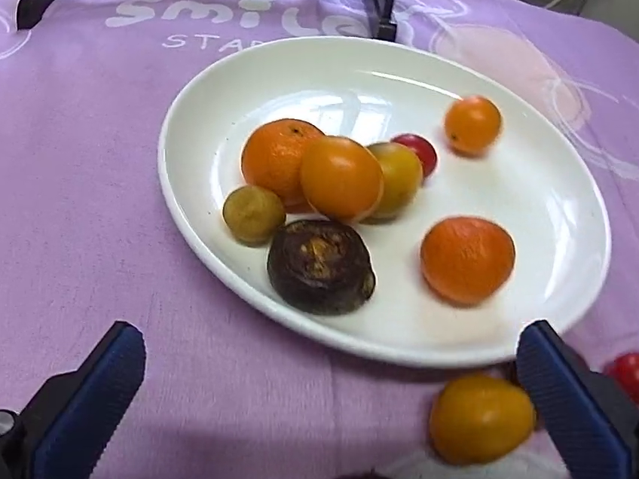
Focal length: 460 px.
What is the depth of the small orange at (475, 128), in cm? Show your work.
Real span ≈ 3.6 cm
Edge pixels: (452, 105), (491, 144)
Span in the image = sqrt((491 - 452)^2 + (144 - 105)^2) = 55 px
Distance from the camera = focal length * real span / span in the image = 460 * 3.6 / 55 = 30.1 cm
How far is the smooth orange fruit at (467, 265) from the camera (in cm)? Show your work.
Real span ≈ 4.0 cm
Edge pixels: (467, 217), (467, 304)
Span in the image = 304 - 217 = 87 px
Distance from the camera = focal length * real span / span in the image = 460 * 4.0 / 87 = 21.1 cm
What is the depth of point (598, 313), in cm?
23.3
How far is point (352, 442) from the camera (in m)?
0.166
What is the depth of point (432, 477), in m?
0.159
